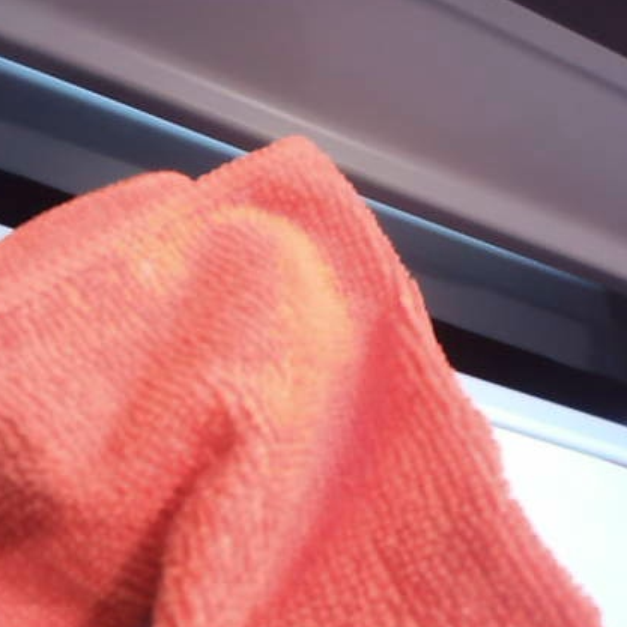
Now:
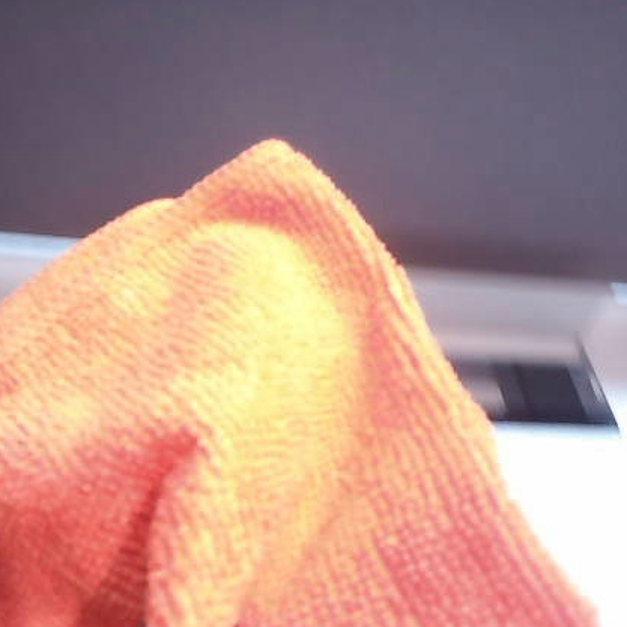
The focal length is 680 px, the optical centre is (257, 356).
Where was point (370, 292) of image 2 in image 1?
moved
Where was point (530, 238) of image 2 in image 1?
out of view
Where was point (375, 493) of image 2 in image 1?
moved
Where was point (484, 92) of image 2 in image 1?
out of view
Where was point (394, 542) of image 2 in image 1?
moved
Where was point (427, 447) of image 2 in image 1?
moved
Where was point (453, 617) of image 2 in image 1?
moved
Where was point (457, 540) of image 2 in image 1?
moved
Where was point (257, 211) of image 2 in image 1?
moved
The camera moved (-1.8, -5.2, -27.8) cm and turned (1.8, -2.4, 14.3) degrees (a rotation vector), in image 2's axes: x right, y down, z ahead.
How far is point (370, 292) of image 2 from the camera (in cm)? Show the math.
Same point in image 1: it moved, so can't triangulate
Depth by eye ≈ 12.0 cm
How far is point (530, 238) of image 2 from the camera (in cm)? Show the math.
Same point in image 1: out of view, so can't triangulate
Depth by eye ≈ 50.8 cm
